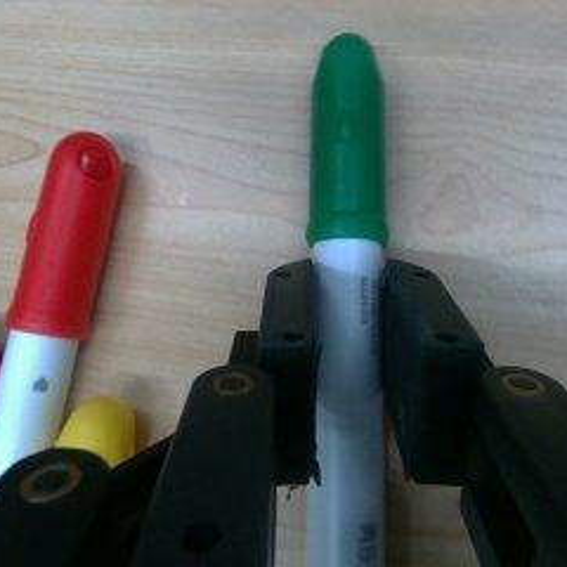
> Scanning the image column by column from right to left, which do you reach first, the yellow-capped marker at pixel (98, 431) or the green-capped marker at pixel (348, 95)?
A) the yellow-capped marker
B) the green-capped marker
B
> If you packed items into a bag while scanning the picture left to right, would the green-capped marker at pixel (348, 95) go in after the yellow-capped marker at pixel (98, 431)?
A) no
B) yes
B
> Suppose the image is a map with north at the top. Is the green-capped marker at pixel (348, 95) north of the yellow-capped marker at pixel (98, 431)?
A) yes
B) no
A
